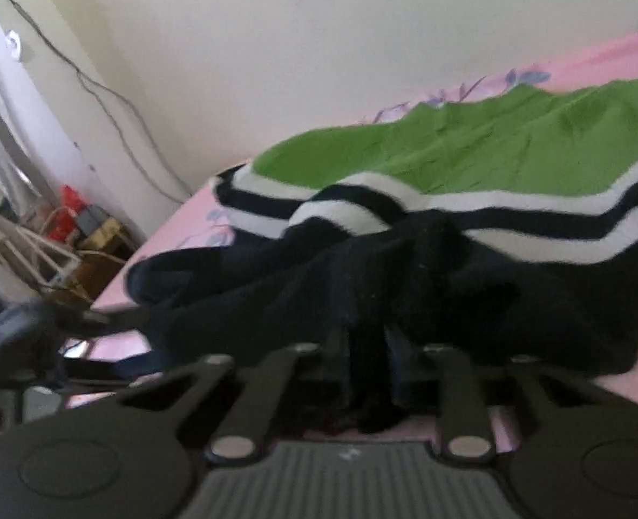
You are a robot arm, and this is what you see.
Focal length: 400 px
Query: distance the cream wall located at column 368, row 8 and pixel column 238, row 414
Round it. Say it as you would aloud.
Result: Eighteen inches
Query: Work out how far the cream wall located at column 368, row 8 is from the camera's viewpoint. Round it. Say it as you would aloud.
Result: Sixteen inches
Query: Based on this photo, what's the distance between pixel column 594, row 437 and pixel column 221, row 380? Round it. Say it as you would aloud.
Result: Three inches
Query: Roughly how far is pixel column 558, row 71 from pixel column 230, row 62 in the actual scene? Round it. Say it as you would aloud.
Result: Eighteen inches
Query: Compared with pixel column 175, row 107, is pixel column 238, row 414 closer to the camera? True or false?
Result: True
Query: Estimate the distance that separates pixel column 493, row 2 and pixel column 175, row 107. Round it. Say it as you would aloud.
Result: Twenty-three inches
